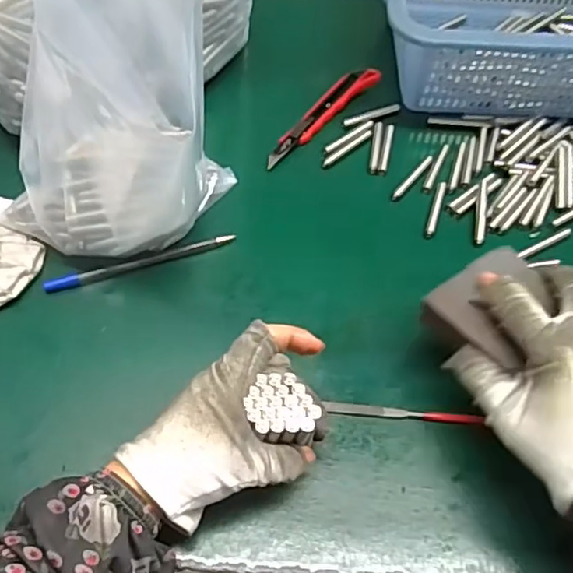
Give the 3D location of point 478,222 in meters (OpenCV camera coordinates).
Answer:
(0.152, -0.048, 0.489)

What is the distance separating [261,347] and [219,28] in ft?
1.06

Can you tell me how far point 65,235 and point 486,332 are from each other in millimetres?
291

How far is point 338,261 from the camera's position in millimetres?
465

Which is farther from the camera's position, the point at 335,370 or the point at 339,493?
the point at 335,370

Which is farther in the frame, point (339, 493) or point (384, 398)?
point (384, 398)

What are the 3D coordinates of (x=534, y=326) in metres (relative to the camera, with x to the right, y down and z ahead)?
(0.136, 0.024, 0.331)

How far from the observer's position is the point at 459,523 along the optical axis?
0.34 metres

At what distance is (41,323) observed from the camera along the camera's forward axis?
1.357 ft

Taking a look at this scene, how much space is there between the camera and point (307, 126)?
0.55m

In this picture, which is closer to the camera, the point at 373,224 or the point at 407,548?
the point at 407,548

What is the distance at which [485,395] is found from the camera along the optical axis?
1.102 feet

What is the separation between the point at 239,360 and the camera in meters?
0.33

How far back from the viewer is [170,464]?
0.30 meters

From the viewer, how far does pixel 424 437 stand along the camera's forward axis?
0.38 m

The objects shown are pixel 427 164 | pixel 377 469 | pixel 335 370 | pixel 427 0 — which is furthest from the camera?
pixel 427 0

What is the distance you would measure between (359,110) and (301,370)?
0.28m

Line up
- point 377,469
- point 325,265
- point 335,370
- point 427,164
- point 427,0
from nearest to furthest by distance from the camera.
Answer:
point 377,469 → point 335,370 → point 325,265 → point 427,164 → point 427,0

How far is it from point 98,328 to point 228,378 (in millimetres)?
139

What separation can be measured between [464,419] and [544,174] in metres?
0.25

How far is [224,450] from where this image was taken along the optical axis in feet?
1.00

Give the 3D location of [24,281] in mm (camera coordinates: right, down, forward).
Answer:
(-187, -2, 425)

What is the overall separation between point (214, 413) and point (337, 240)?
210 mm
